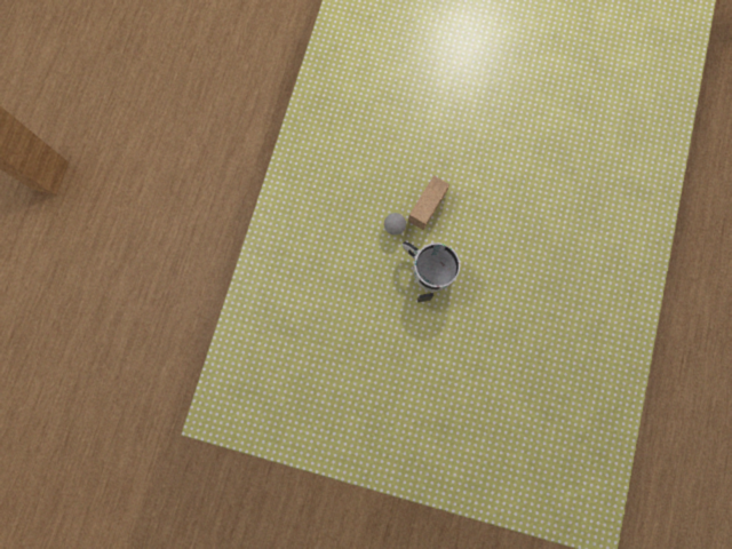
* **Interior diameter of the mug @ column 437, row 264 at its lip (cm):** 7.7
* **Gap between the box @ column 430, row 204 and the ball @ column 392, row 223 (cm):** 0.7
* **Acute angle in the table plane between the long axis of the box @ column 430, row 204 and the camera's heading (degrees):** 30
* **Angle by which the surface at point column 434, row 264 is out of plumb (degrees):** 90
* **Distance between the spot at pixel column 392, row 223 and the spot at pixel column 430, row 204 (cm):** 8.1
